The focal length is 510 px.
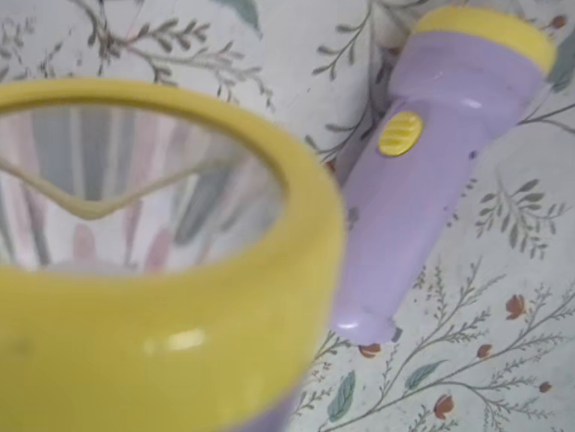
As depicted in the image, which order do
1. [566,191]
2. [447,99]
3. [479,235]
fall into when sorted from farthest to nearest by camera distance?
1. [566,191]
2. [479,235]
3. [447,99]

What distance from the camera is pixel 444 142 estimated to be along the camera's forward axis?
0.697ft

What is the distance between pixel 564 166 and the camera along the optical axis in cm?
29.3

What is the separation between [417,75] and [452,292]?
0.336ft

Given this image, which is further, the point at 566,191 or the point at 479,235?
the point at 566,191

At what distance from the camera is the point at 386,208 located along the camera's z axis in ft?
0.705

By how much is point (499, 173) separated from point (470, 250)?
0.034 m

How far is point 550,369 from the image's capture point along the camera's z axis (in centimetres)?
31.8

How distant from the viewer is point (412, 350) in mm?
270

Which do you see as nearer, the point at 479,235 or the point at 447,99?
the point at 447,99

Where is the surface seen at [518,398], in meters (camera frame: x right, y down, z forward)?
(0.100, 0.081, 0.311)

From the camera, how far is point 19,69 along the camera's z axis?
5.98 inches

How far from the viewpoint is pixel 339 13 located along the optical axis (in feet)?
0.708

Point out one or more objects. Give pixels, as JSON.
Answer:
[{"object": "purple flashlight", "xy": [92, 265]}]

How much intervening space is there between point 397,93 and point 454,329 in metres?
0.113

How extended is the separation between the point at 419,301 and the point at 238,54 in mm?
135

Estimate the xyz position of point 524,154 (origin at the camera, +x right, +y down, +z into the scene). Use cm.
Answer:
(9.5, -2.7, 27.9)

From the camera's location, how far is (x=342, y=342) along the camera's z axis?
248 millimetres
